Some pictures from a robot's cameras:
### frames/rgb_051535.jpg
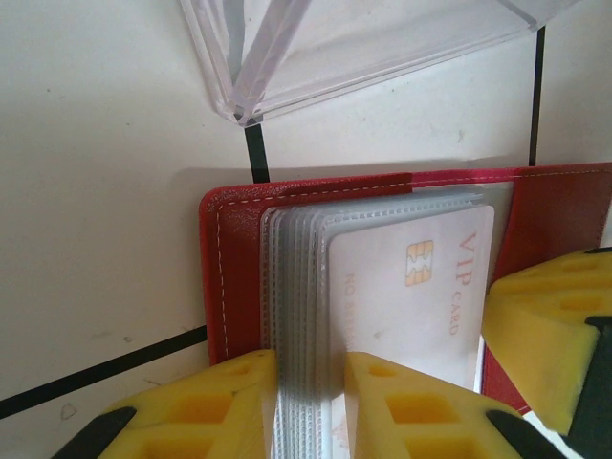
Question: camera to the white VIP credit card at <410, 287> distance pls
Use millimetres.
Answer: 95

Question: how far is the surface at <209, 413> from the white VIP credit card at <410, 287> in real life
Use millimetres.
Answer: 55

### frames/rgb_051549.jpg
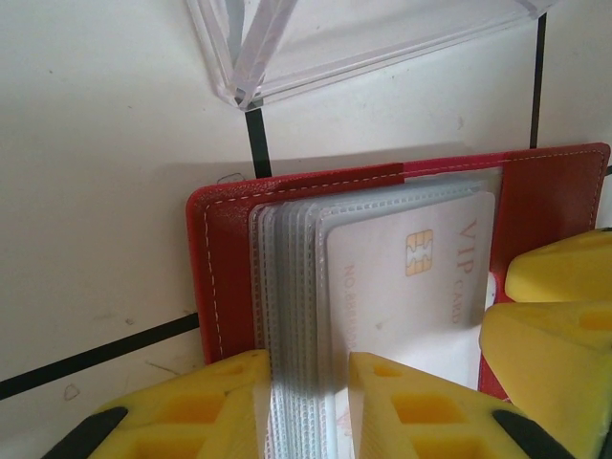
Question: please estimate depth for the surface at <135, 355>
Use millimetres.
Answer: 85

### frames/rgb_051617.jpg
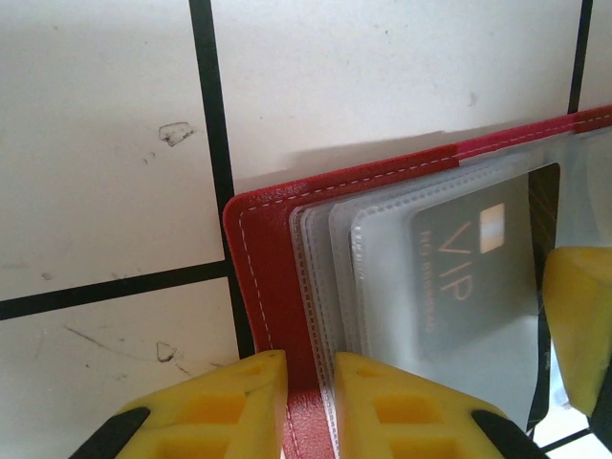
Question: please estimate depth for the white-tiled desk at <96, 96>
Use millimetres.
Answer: 68

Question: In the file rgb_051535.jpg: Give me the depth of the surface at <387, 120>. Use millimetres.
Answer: 99

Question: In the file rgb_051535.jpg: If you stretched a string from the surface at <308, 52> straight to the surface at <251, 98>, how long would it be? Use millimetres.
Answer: 17

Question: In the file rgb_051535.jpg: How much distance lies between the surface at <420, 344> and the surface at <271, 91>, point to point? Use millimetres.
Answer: 75

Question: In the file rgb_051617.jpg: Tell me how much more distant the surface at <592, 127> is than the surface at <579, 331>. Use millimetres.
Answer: 25

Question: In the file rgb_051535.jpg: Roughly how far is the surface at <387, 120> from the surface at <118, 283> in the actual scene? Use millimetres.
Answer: 75

